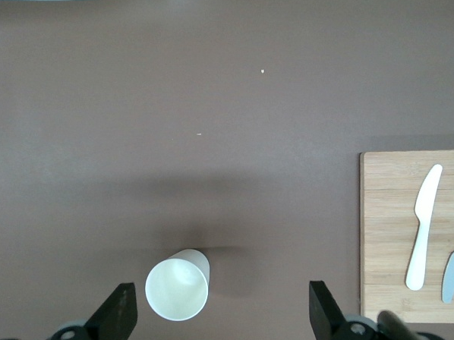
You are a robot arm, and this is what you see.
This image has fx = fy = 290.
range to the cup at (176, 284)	41.7 cm
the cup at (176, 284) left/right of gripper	left
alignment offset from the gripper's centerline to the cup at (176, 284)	left by 8.0 cm and down by 11.8 cm
